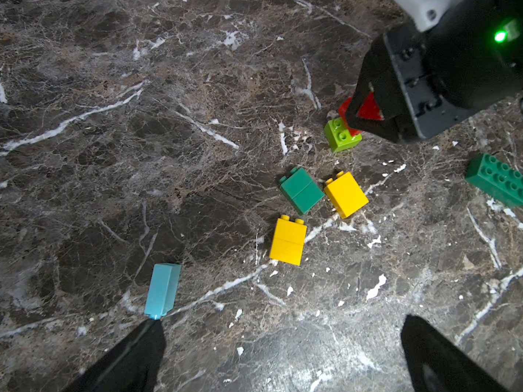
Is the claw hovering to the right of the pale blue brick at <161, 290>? yep
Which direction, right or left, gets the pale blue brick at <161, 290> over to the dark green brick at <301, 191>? right
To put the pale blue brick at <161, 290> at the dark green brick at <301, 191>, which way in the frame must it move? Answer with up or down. up
